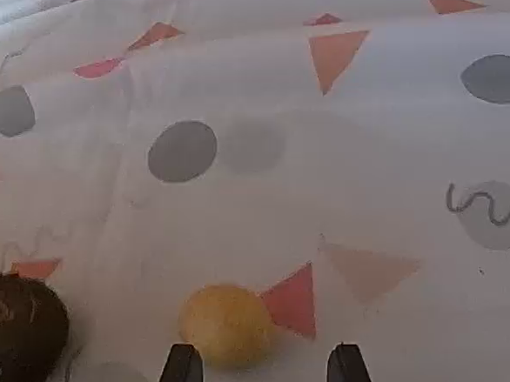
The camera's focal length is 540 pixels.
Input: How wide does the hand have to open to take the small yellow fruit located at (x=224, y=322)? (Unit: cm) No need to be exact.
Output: 3
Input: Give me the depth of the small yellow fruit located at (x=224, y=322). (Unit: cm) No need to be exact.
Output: 15
